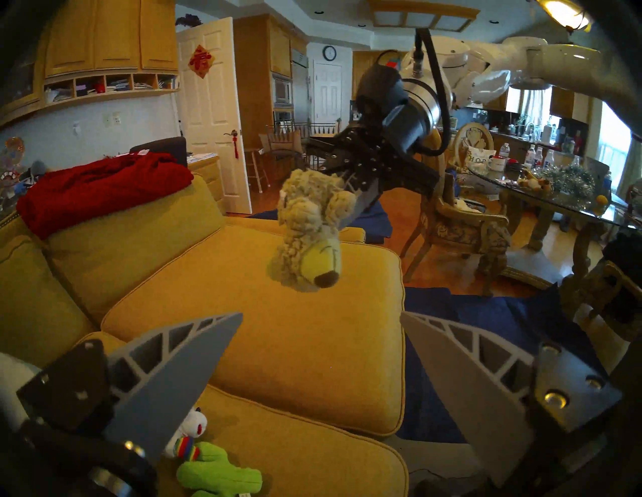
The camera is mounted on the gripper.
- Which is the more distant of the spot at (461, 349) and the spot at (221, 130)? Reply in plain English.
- Of the spot at (461, 349) and the spot at (221, 130), the camera is farther from the spot at (221, 130).
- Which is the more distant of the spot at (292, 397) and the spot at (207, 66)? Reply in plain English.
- Of the spot at (292, 397) and the spot at (207, 66), the camera is farther from the spot at (207, 66).
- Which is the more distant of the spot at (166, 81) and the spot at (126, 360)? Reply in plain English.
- Of the spot at (166, 81) and the spot at (126, 360), the camera is farther from the spot at (166, 81).
